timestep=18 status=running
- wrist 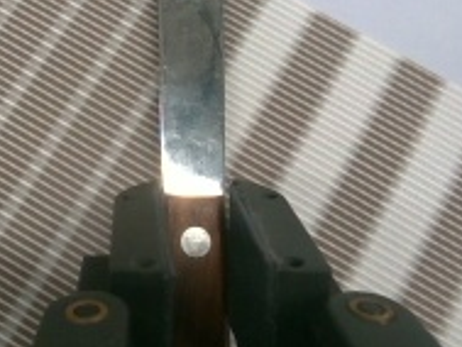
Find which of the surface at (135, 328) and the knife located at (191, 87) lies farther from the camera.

the knife located at (191, 87)

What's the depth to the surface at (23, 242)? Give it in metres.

about 0.11 m

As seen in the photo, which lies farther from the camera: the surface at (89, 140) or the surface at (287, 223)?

the surface at (89, 140)

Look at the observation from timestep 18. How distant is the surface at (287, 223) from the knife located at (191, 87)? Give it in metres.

about 0.03 m

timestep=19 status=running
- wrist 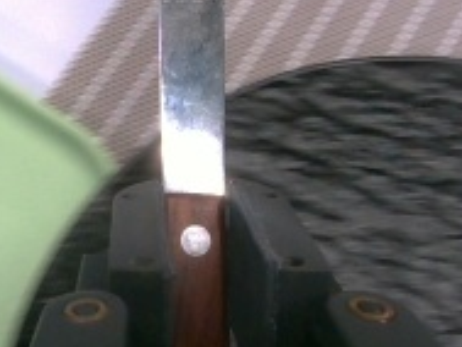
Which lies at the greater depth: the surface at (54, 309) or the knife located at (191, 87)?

the knife located at (191, 87)

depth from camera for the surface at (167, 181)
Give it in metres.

about 0.10 m

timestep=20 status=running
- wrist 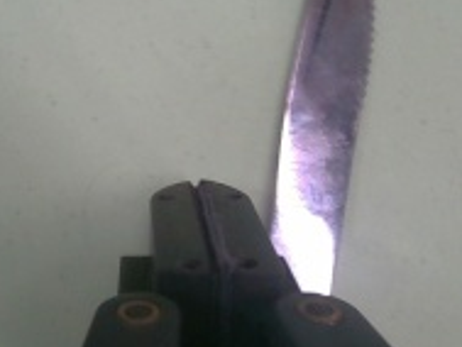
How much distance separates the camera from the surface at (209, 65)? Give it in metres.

about 0.12 m

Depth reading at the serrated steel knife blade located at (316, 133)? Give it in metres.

about 0.12 m

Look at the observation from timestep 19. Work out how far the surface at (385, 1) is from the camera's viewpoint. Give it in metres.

about 0.19 m

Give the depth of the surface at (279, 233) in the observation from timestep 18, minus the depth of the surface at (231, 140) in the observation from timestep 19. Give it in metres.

-0.07 m

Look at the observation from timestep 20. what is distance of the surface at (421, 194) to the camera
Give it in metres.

about 0.12 m

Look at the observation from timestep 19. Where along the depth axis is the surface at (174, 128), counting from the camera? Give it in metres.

about 0.10 m

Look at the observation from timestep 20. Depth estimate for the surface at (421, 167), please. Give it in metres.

about 0.12 m

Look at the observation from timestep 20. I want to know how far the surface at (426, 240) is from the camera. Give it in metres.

about 0.12 m

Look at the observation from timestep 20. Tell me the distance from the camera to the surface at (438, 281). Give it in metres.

about 0.12 m

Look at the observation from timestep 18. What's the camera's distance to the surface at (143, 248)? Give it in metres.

about 0.08 m

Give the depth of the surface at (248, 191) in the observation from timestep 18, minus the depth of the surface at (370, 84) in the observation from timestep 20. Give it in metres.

-0.03 m

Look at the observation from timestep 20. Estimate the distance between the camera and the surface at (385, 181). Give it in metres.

about 0.12 m

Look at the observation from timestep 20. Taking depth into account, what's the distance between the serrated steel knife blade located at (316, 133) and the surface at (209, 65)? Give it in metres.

about 0.03 m

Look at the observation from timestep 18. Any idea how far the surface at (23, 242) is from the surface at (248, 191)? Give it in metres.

about 0.05 m

